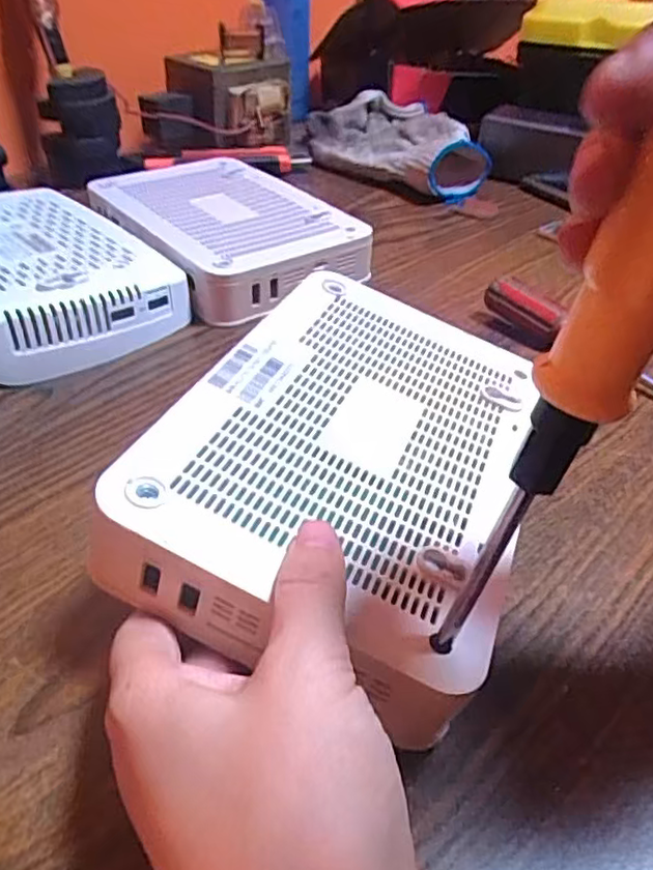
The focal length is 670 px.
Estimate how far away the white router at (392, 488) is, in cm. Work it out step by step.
Opposite edges: (98, 478), (486, 680)
Real size ≈ 16.2 cm
Apparent size = √((486 − 98)² + (680 − 478)²) = 437 px
Depth = focal length × real size ÷ apparent size = 670 × 16.2 ÷ 437 = 24.8 cm
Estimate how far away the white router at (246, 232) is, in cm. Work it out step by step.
Opposite edges: (88, 184), (369, 277)
Real size ≈ 20.0 cm
Apparent size = √((369 − 88)² + (277 − 184)²) = 296 px
Depth = focal length × real size ÷ apparent size = 670 × 20.0 ÷ 296 = 45.3 cm
